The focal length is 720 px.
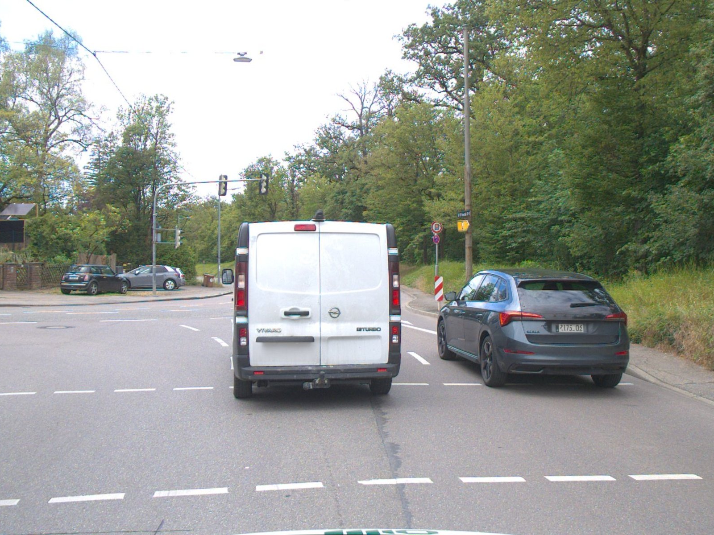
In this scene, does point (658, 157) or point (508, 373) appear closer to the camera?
point (508, 373)

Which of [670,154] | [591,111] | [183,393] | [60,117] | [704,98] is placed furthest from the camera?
[60,117]

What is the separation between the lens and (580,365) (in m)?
8.33

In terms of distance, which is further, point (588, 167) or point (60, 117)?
point (60, 117)

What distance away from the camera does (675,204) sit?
18307 millimetres

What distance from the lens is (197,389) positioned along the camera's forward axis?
879 centimetres

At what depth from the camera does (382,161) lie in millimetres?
58897

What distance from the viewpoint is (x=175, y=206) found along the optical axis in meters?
58.0

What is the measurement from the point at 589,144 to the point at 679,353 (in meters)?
12.0

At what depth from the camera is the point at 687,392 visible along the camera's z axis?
8.94 meters

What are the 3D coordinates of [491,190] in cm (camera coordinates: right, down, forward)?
(595, -324, 3197)

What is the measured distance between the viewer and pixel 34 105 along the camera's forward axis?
56627 millimetres

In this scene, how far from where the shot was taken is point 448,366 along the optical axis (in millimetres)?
10929

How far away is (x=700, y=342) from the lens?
1092 cm

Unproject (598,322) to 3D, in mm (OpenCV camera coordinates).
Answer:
(2817, 613, 8458)

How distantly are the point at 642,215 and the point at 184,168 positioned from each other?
41943 mm

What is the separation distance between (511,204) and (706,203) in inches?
563

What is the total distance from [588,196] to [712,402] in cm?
1525

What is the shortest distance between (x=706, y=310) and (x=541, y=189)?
742 inches

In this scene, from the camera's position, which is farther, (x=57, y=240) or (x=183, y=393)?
(x=57, y=240)

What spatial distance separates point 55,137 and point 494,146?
37.6 meters

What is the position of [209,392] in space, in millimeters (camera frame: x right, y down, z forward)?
(-1777, 1425, 8617)

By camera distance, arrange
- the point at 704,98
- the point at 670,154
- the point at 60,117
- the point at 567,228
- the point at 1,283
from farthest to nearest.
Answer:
the point at 60,117
the point at 1,283
the point at 567,228
the point at 670,154
the point at 704,98
